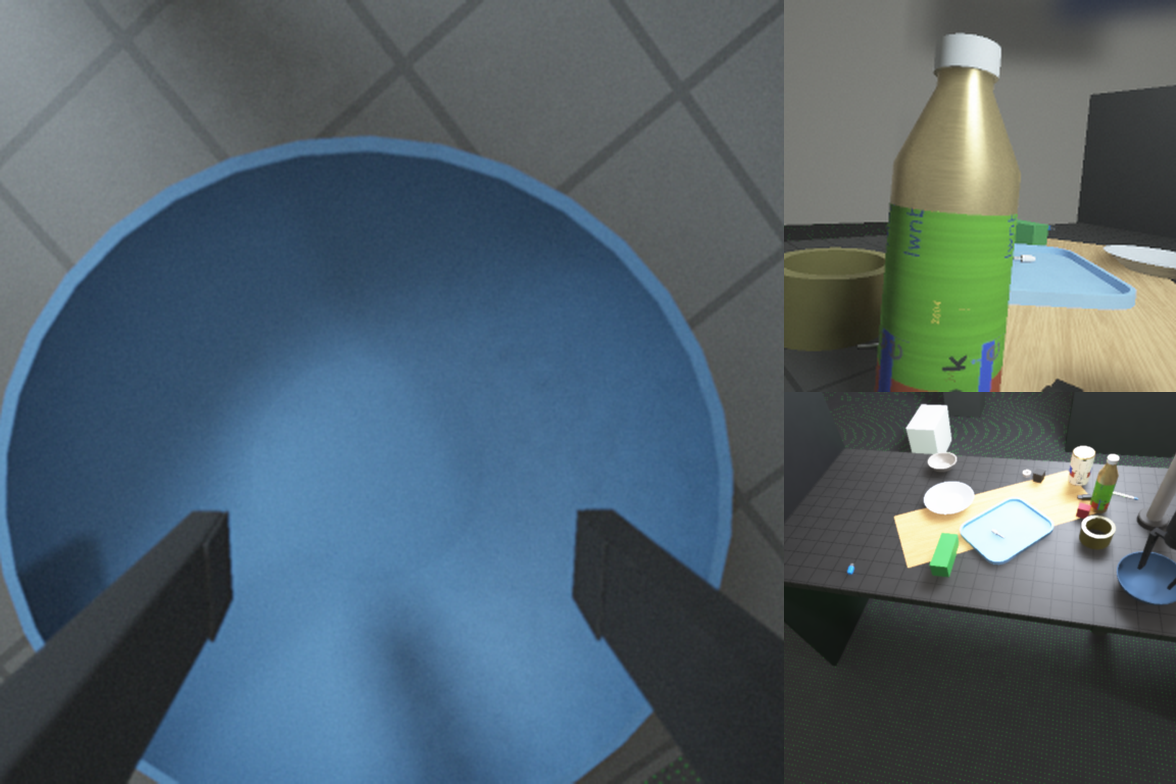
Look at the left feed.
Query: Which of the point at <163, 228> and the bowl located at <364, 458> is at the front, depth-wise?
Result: the point at <163, 228>
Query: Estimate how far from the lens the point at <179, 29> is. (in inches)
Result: 6.7 in
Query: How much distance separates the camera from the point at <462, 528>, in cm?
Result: 19.0 cm
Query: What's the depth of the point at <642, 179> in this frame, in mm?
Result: 177 mm
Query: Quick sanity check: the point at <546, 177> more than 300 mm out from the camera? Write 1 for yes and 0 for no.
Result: 0
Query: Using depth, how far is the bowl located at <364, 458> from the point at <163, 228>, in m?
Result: 0.085 m
